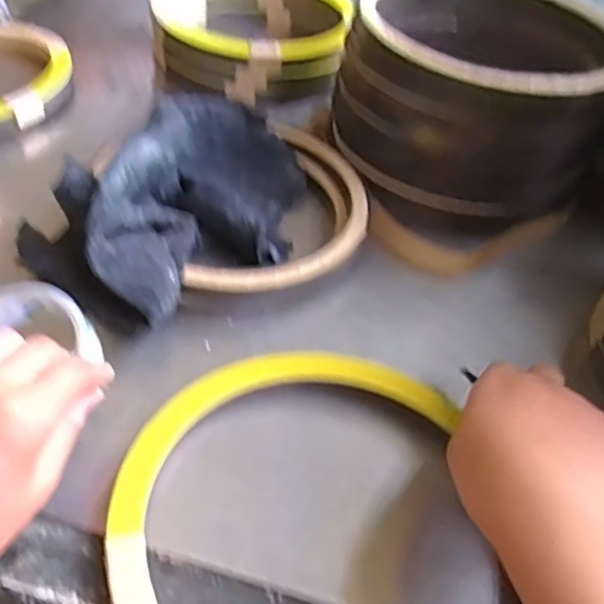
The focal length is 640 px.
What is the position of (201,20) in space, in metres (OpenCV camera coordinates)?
(-0.121, -0.333, 0.770)

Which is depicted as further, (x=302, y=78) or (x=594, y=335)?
(x=302, y=78)

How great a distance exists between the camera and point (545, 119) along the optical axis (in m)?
0.512

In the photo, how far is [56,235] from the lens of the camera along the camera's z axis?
463 mm

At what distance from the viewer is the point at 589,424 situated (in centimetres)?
30.2

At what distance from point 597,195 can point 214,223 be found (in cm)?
37.7

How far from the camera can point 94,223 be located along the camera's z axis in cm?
38.7

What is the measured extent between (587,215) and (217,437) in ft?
1.462

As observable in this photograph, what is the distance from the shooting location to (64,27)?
132.2cm

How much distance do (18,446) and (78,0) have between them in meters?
1.291

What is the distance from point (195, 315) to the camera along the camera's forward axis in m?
0.444

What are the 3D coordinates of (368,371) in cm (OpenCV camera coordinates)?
(4.1, 4.4, 41.3)

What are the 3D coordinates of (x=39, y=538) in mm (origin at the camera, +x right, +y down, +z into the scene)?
(-136, 123, 319)

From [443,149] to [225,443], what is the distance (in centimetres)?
30.5

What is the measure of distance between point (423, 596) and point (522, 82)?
35.7 cm

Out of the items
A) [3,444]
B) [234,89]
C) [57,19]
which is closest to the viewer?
[3,444]

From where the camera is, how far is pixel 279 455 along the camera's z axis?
38.8 cm

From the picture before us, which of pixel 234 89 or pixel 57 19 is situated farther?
pixel 57 19

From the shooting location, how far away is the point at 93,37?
134.3cm

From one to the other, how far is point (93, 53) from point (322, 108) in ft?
2.974

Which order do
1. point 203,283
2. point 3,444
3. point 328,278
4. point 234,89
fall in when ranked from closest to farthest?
point 3,444, point 203,283, point 328,278, point 234,89

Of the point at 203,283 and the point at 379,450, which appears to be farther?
the point at 203,283

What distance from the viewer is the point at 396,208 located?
0.557m
